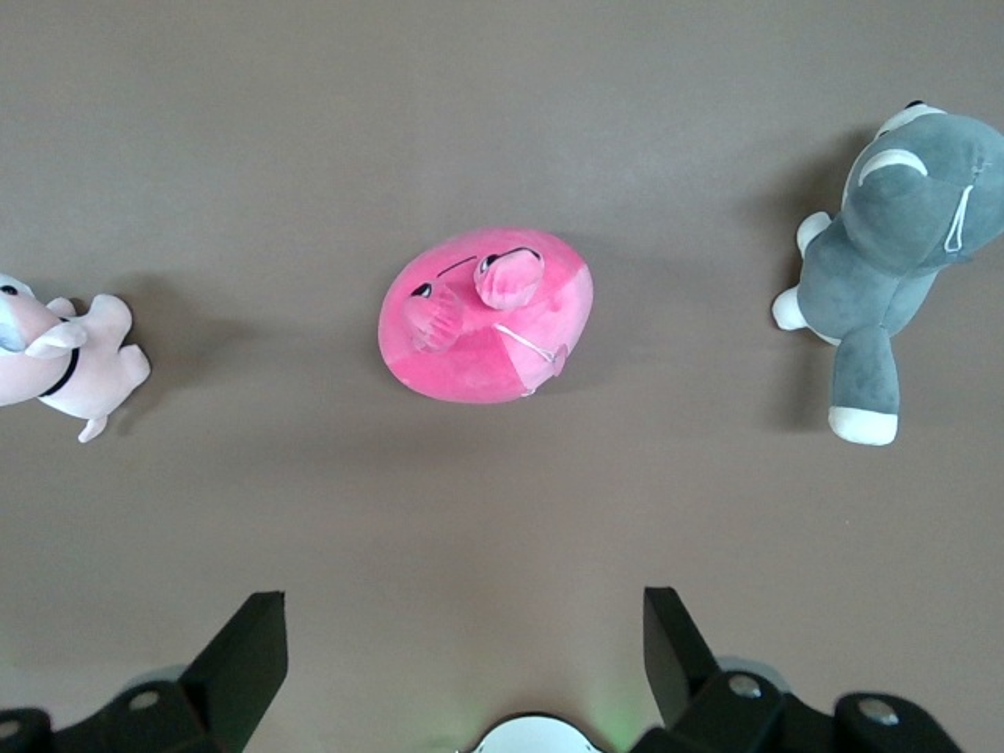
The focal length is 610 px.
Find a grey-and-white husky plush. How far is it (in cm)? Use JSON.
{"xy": [887, 253], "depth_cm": 46.6}
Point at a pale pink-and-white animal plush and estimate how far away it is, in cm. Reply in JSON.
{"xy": [71, 361], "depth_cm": 54.4}
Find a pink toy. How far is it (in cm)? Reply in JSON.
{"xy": [488, 322], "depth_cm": 45.5}
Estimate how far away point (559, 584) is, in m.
0.67
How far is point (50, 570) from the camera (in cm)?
69.6
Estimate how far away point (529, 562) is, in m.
0.67
